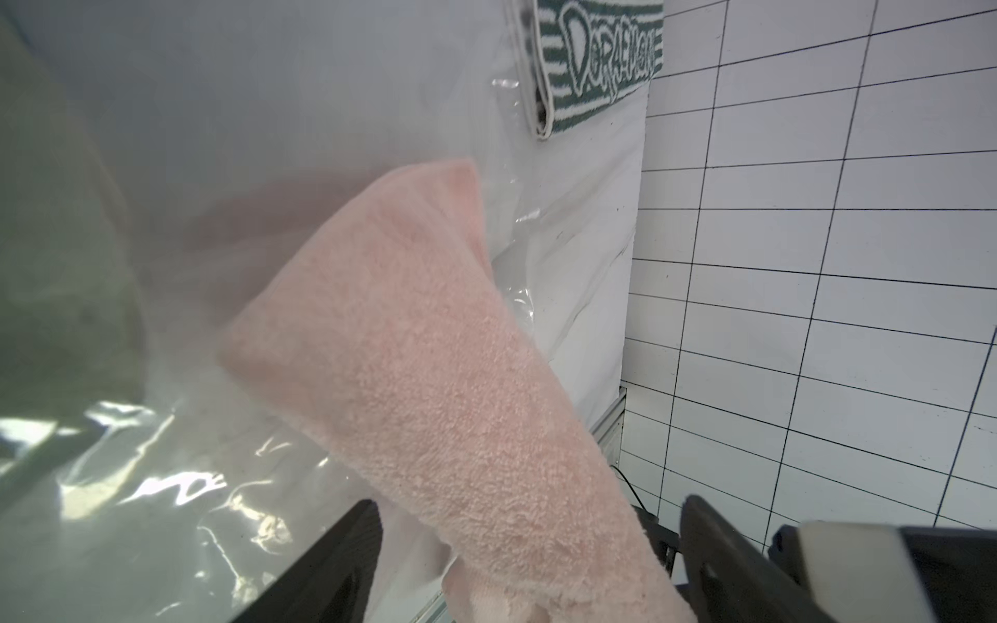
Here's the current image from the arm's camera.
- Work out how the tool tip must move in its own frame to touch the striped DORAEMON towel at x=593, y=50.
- 7.9cm to the right, 14.6cm up, 34.5cm forward
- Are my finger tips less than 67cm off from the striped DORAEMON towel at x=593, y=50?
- yes
